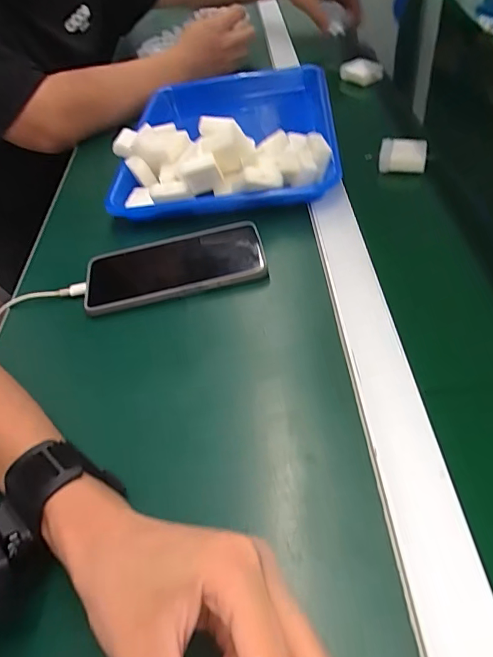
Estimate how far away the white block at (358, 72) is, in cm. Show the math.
Edges: (340, 66), (382, 78)
Physical size parallel to the image plane ≈ 6.4 cm
Size in the image = √((382 - 340)² + (78 - 66)²) = 44 px
Focal length ≈ 480 px
Depth = focal length · physical size / size in the image = 480 · 6.4 / 44 = 69.8 cm
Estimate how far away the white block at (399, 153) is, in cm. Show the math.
Edges: (378, 155), (426, 155)
Physical size parallel to the image plane ≈ 5.2 cm
Size in the image = 426 - 378 = 48 px
Depth = focal length · physical size / size in the image = 480 · 5.2 / 48 = 52.0 cm
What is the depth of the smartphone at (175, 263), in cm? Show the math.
Edges: (85, 288), (263, 248)
Physical size parallel to the image plane ≈ 17.1 cm
Size in the image = √((263 - 85)² + (288 - 248)²) = 182 px
Depth = focal length · physical size / size in the image = 480 · 17.1 / 182 = 45.1 cm
